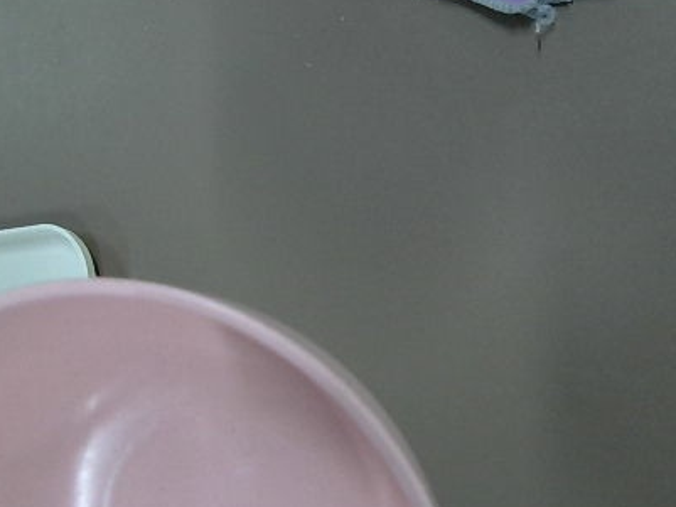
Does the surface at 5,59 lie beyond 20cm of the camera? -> yes
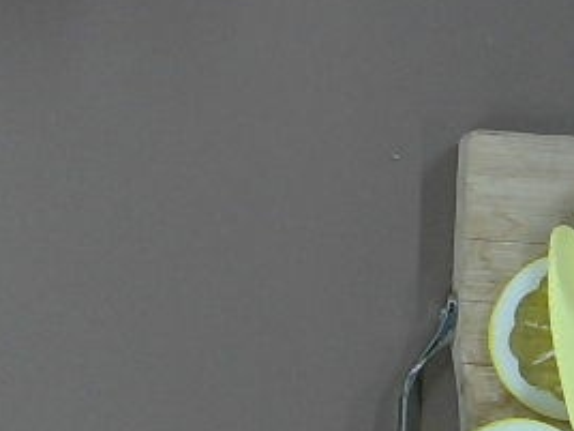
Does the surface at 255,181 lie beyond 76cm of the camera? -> no
